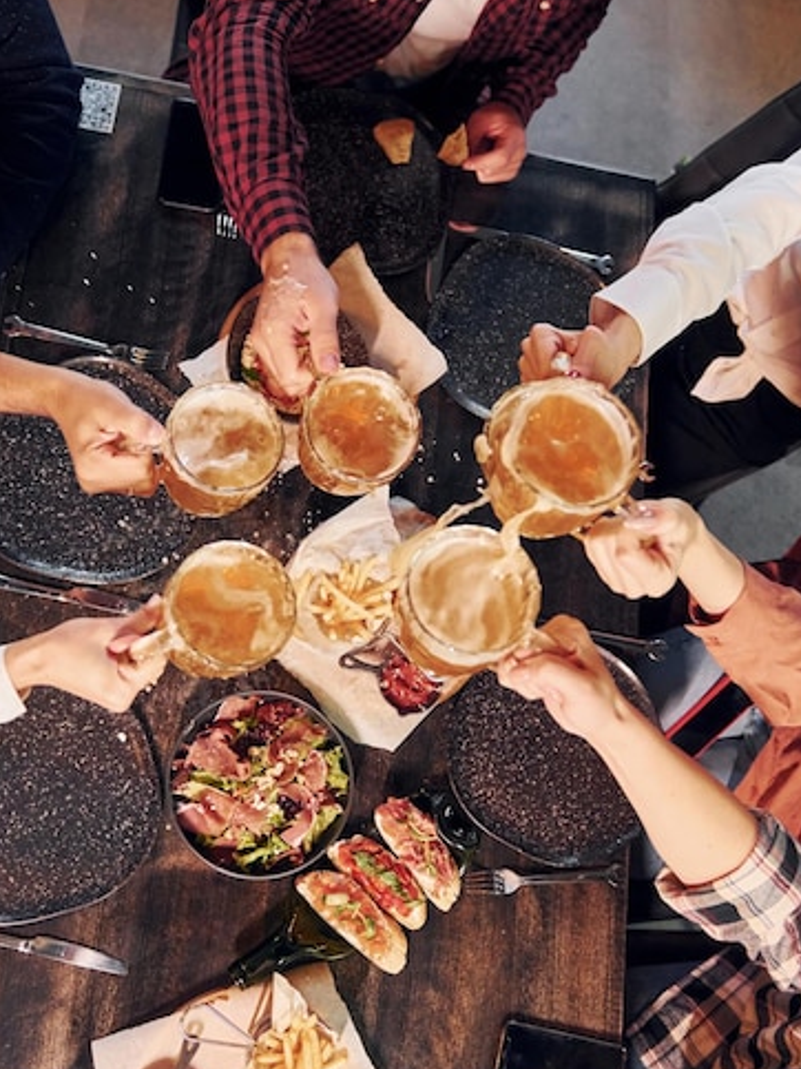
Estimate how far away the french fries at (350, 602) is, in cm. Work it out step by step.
Endpoints: (294, 589), (395, 589)
True span ≈ 16.2 cm
Span in the image = 395 − 294 = 101 px
Focal length ≈ 1260 px
Depth = focal length × true span / span in the image = 1260 × 16.2 / 101 = 202.1 cm
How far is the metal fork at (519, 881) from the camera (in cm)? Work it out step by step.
Endpoints: (463, 882), (613, 882)
True span ≈ 24.1 cm
Span in the image = 613 − 463 = 150 px
Depth = focal length × true span / span in the image = 1260 × 24.1 / 150 = 202.4 cm
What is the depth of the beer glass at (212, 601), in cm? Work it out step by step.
Endpoints: (132, 642), (286, 642)
True span ≈ 21.8 cm
Span in the image = 286 − 132 = 154 px
Depth = focal length × true span / span in the image = 1260 × 21.8 / 154 = 178.4 cm
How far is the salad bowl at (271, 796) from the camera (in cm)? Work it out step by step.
Endpoints: (260, 691), (260, 879)
True span ≈ 29.1 cm
Span in the image = 879 − 691 = 188 px
Depth = focal length × true span / span in the image = 1260 × 29.1 / 188 = 195.0 cm
